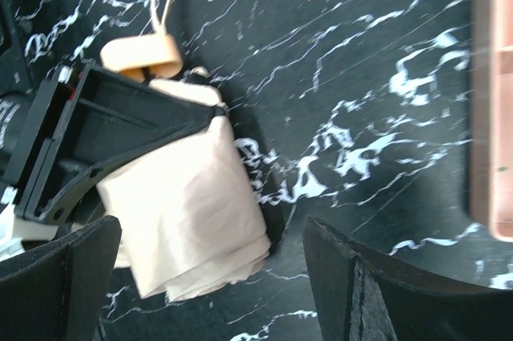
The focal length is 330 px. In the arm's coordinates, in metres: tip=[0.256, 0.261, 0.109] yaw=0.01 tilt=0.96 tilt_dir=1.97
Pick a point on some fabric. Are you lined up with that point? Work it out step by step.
Fabric: at (177, 196)
Where the gripper would land, going straight down: (276, 206)
Error right in the image ≈ -0.036 m
Error up in the image ≈ 0.010 m
Image right, in the arm's axes = (cos(yaw), sin(yaw)) = (cos(0.01), sin(0.01)) = (1.000, 0.010)
Image up, in the arm's axes = (-sin(yaw), cos(yaw)) = (-0.010, 1.000)
Move = error right × image right + error up × image up = -0.036 × (1.000, 0.010) + 0.010 × (-0.010, 1.000) = (-0.036, 0.010) m
Goal = tip + move = (0.256, 0.261) + (-0.036, 0.010) = (0.220, 0.271) m
Distance to move = √((-0.036)² + 0.010²) = 0.037 m
Lined up (within 0.02 m)? 0.037 ≥ 0.02, so no
